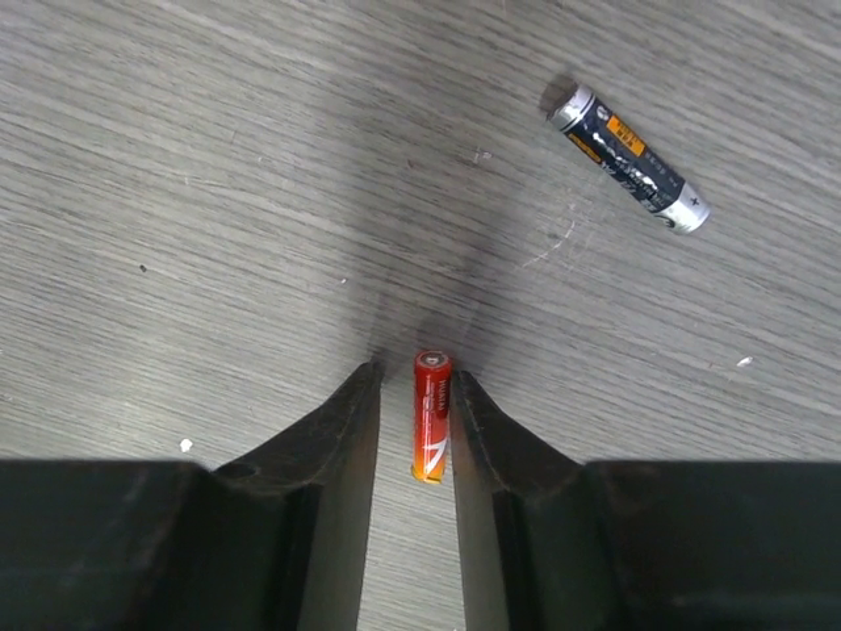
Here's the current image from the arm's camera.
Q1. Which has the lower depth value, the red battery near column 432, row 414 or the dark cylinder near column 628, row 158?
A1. The dark cylinder.

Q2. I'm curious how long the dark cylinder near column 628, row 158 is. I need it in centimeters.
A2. ~4.6 centimeters.

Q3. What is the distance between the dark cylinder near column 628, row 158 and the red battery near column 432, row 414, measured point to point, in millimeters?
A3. ~85 millimeters.

